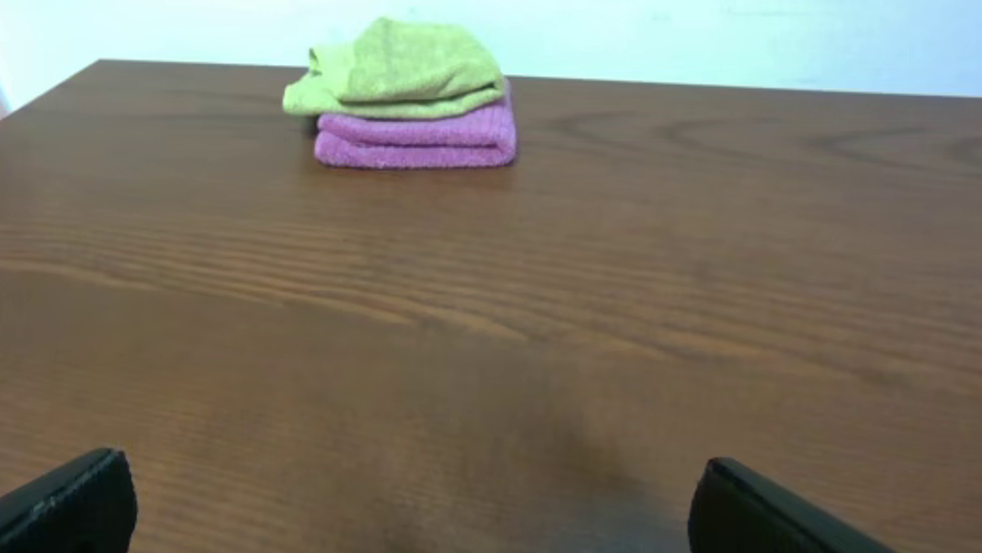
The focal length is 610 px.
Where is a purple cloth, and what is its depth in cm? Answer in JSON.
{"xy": [467, 139], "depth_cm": 44.1}
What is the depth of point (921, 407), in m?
0.273
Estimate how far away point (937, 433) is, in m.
0.263
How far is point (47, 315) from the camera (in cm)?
35.5
